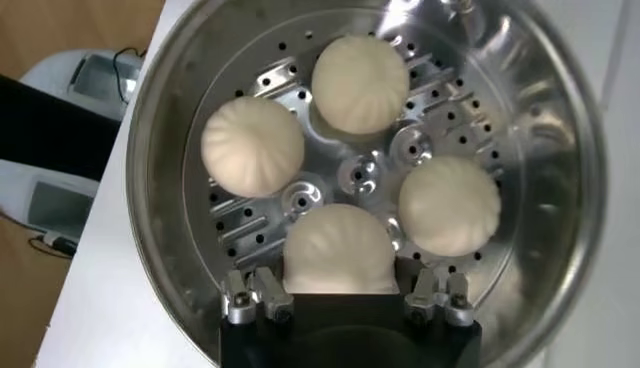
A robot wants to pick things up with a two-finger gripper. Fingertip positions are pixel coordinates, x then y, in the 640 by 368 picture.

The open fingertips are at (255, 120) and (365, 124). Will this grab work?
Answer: No

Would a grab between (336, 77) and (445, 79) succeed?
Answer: No

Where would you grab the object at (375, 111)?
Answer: [[307, 68], [408, 113]]

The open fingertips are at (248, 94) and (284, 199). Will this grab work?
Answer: Yes

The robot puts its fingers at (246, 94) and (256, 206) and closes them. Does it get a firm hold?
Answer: Yes

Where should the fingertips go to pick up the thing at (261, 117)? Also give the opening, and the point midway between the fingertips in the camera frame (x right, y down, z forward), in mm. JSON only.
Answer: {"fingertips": [[237, 204], [271, 94]], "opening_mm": 90, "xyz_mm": [-54, -30, 257]}

